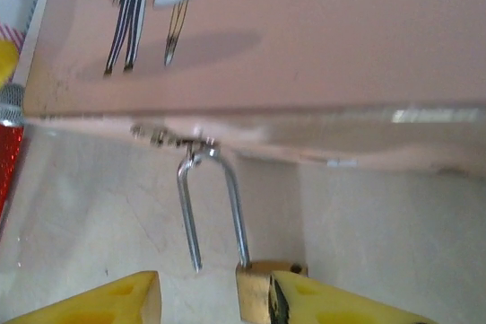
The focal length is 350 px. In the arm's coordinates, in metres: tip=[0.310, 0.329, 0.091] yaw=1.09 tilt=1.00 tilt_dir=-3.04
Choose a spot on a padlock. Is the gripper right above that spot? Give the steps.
Padlock: at (256, 288)
Spot straight below the gripper: (334, 281)
Gap right in the image ≈ -0.023 m
Gap up in the image ≈ -0.003 m
Image right, in the arm's axes = (cos(yaw), sin(yaw)) = (cos(1.09), sin(1.09)) = (0.462, 0.887)
Image up, in the arm's axes = (-sin(yaw), cos(yaw)) = (-0.887, 0.462)
Move = gap right × image right + gap up × image up = -0.023 × (0.462, 0.887) + (-0.003) × (-0.887, 0.462) = (-0.008, -0.022) m
Target = tip + move = (0.310, 0.329) + (-0.008, -0.022) = (0.302, 0.307) m
Length of the move = √((-0.008)² + (-0.022)²) = 0.023 m
Lined up (within 0.02 m)? 0.023 ≥ 0.02, so no
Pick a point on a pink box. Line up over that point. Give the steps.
Pink box: at (329, 21)
Spot straight below the gripper: (334, 281)
Gap right in the image ≈ 0.042 m
Gap up in the image ≈ 0.056 m
Image right, in the arm's axes = (cos(yaw), sin(yaw)) = (cos(1.09), sin(1.09)) = (0.462, 0.887)
Image up, in the arm's axes = (-sin(yaw), cos(yaw)) = (-0.887, 0.462)
Move = gap right × image right + gap up × image up = 0.042 × (0.462, 0.887) + 0.056 × (-0.887, 0.462) = (-0.030, 0.063) m
Target = tip + move = (0.310, 0.329) + (-0.030, 0.063) = (0.280, 0.392) m
Length of the move = √((-0.030)² + 0.063²) = 0.070 m
Lined up before moving (within 0.02 m)? 0.070 ≥ 0.02, so no
